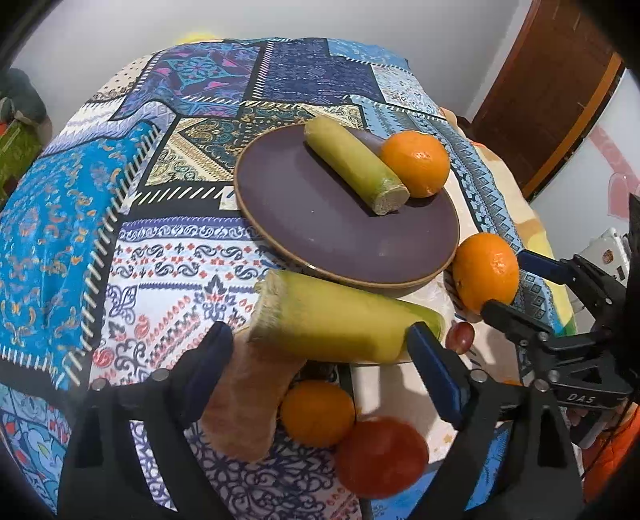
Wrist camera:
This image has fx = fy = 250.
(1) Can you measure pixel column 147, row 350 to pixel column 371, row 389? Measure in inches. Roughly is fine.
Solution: 6 inches
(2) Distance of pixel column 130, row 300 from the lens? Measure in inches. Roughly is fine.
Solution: 5 inches
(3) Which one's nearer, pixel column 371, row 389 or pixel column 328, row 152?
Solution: Pixel column 371, row 389
